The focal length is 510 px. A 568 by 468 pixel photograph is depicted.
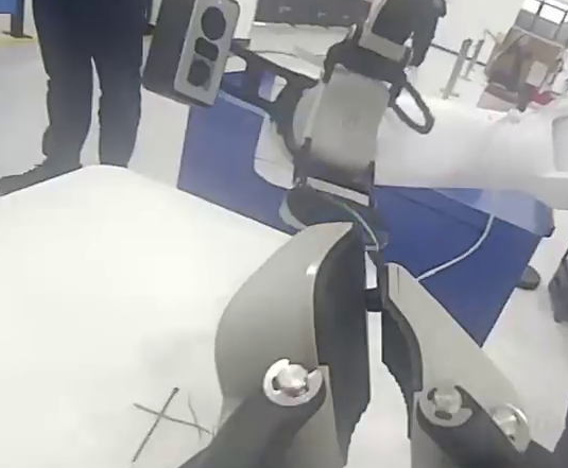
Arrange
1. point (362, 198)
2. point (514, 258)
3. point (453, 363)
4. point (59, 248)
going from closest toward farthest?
point (453, 363)
point (362, 198)
point (59, 248)
point (514, 258)

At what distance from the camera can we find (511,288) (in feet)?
2.55

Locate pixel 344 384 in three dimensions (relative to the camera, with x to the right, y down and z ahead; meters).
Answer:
(0.013, 0.032, 0.107)

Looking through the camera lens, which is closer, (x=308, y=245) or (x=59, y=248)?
(x=308, y=245)

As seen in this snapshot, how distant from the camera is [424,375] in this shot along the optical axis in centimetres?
9.0

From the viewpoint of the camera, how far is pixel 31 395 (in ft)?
1.51

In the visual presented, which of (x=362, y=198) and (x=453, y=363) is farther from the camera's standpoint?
(x=362, y=198)

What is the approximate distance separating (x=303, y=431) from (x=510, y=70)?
328.7 centimetres

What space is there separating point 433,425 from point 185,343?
507mm

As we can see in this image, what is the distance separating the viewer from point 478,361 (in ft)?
0.30

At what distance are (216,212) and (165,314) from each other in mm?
275

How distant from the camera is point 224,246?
0.76 meters

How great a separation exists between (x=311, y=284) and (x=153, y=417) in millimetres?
407

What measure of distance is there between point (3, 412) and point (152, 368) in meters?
0.13

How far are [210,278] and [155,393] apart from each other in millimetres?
213

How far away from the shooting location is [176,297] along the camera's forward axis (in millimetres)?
629

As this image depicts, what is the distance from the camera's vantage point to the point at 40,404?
17.92 inches

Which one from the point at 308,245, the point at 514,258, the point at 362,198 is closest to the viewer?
the point at 308,245

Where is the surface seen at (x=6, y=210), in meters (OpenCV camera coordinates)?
(-0.343, -0.027, 0.701)

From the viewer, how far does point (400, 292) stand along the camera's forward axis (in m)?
0.12

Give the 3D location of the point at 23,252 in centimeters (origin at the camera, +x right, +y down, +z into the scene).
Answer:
(-29.4, 2.2, 63.6)

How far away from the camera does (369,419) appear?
512 mm
